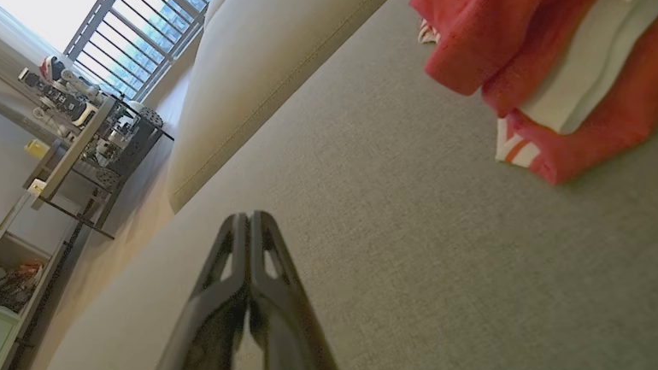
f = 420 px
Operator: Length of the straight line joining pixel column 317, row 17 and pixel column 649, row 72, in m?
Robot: 0.520
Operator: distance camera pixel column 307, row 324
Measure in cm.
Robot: 7.1
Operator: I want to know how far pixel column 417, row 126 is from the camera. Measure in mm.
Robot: 247
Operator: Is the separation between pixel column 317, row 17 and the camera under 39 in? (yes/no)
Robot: Yes
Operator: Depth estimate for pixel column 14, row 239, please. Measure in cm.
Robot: 216.9
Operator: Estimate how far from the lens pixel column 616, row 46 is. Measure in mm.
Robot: 179
